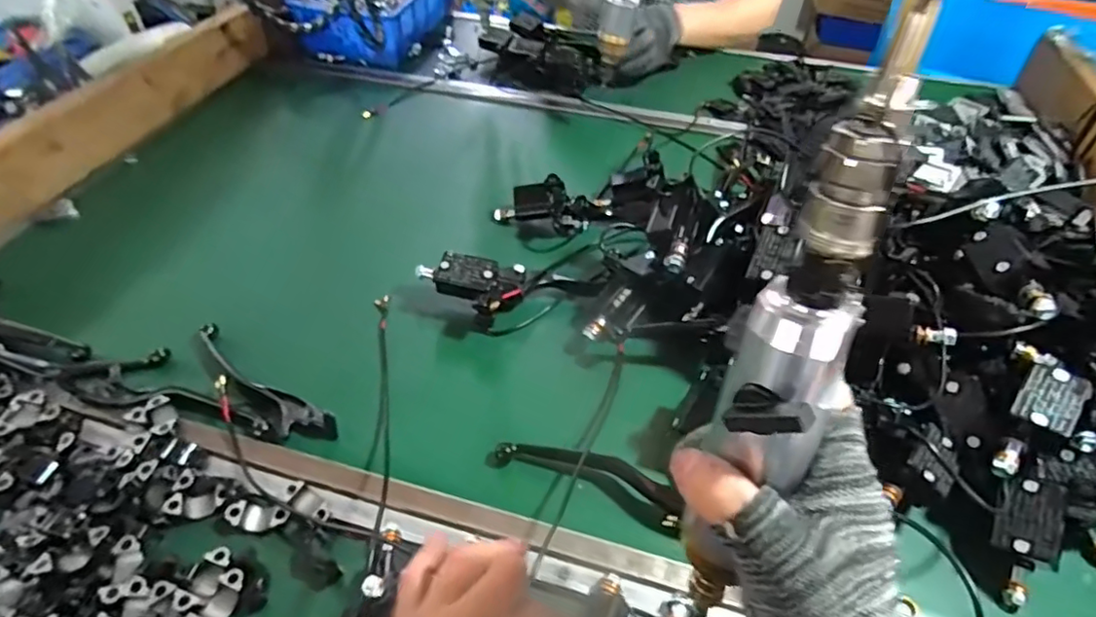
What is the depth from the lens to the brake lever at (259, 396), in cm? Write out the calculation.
Edge pixels: (195, 333), (335, 440)
True span across the view: about 15.2 cm
Span in the image = sqrt((335 - 195)^2 + (440 - 333)^2) = 176 px
Focal length: about 580 px
Distance = focal length * true span / span in the image = 580 * 15.2 / 176 = 50.1 cm
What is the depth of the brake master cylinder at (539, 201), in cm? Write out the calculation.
Edge pixels: (493, 209), (584, 228)
True span across the view: about 10.4 cm
Span in the image = sqrt((584 - 493)^2 + (228 - 209)^2) = 93 px
Distance = focal length * true span / span in the image = 580 * 10.4 / 93 = 64.9 cm
